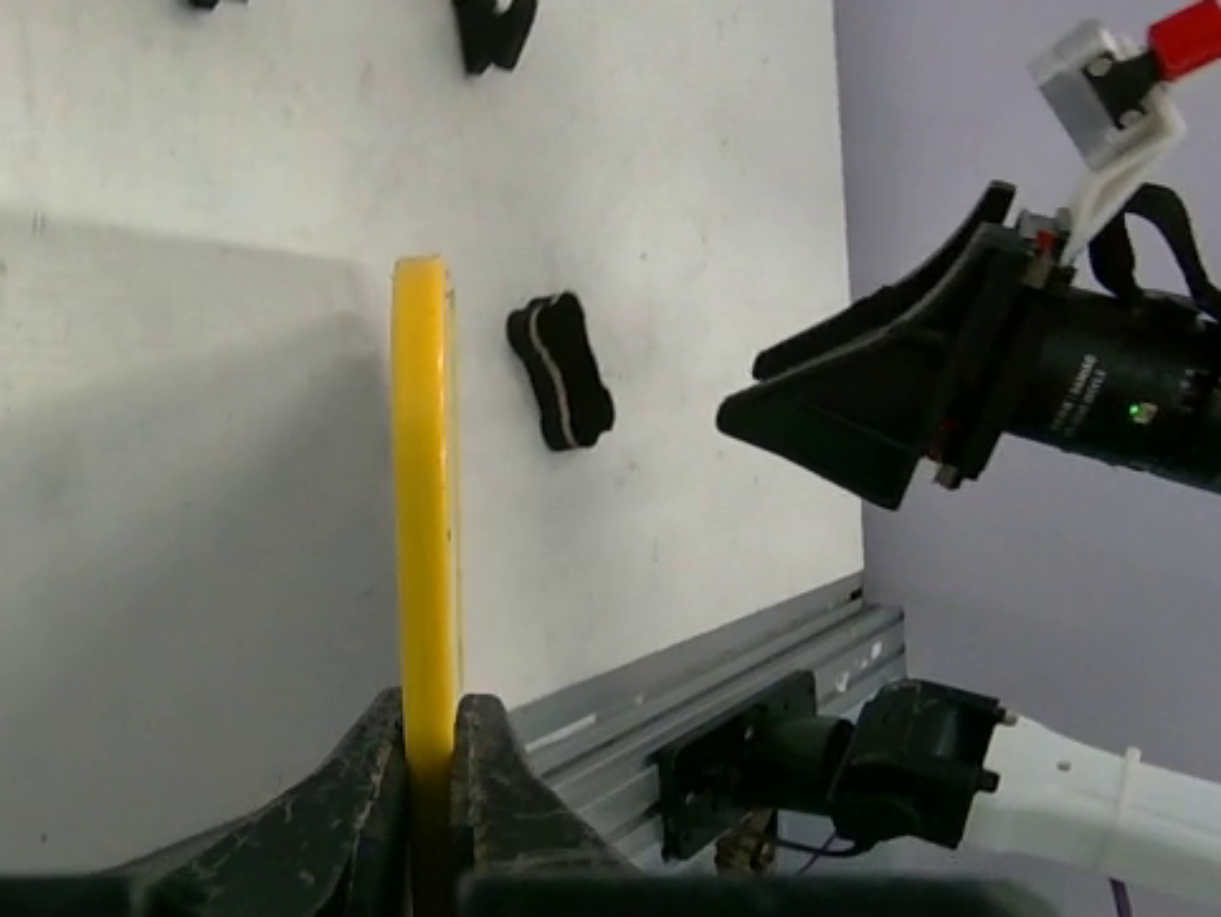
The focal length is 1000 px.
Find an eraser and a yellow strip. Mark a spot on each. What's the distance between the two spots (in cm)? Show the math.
Eraser: pixel (563, 371), depth ≈ 46.6 cm
Yellow strip: pixel (424, 467), depth ≈ 10.9 cm
Difference in the image plane ≈ 10.4 cm
Depth difference = 46.6 - 10.9 = 35.7 cm
Straight-line distance = sqrt(difference in the image plane^2 + depth difference^2) = sqrt(10.4^2 + 35.7^2) = 37.2 cm
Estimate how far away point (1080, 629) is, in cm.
75.9
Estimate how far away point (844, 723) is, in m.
0.599
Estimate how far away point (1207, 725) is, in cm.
71.7
